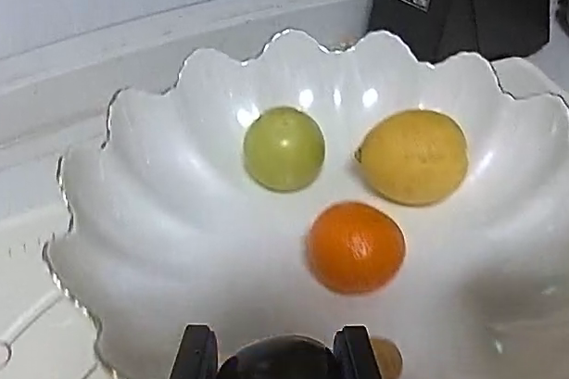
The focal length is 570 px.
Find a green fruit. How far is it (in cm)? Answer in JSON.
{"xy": [283, 143], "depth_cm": 32.1}
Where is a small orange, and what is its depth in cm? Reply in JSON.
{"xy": [355, 243], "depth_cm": 26.4}
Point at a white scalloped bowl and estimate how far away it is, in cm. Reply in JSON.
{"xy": [175, 239], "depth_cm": 31.0}
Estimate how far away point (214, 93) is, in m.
0.35
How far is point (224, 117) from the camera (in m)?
0.35
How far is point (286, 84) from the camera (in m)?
0.36
